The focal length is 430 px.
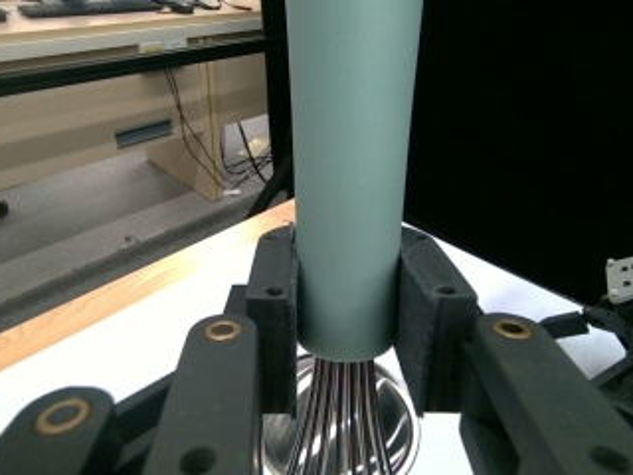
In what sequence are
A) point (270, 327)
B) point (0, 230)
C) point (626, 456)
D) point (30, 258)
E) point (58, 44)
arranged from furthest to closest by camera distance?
1. point (0, 230)
2. point (30, 258)
3. point (58, 44)
4. point (270, 327)
5. point (626, 456)

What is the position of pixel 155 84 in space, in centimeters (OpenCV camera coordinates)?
(-54.3, -51.8, 141.6)

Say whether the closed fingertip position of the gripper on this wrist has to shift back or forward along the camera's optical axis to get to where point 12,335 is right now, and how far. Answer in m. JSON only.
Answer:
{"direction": "forward", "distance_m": 0.341}

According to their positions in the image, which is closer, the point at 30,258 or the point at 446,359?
the point at 446,359

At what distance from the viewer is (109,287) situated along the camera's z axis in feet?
1.712

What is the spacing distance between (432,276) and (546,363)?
1.01 inches

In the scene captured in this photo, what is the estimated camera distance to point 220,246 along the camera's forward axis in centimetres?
60.4

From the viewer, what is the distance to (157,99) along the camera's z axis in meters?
1.448

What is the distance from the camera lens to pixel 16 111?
1.163 m

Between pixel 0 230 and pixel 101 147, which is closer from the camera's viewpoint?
pixel 101 147

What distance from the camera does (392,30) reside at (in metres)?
0.072

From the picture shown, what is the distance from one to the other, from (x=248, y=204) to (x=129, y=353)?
143.9cm

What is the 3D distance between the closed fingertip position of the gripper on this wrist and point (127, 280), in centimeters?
49.4

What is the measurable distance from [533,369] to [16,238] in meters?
1.868

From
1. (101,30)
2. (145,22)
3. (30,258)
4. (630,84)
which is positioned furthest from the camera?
(30,258)

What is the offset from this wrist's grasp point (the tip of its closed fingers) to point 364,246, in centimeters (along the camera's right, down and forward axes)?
(0.4, -0.5, -2.8)

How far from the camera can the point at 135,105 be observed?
4.598 ft

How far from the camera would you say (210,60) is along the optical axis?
1.162m

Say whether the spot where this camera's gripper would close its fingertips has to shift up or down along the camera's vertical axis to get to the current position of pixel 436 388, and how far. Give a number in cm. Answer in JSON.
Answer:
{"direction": "down", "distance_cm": 2.1}

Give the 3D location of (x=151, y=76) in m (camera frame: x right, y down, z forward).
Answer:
(-0.548, -0.536, 1.392)

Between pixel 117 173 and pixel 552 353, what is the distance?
220.5 centimetres

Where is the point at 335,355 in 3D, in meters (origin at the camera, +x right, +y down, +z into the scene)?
(0.004, 0.025, 0.092)

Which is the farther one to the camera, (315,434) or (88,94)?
(88,94)

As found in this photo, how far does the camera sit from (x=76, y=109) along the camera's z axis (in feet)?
4.180

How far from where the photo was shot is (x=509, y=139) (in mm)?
1055

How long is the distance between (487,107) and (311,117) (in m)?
1.105

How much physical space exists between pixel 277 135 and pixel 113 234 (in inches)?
28.73
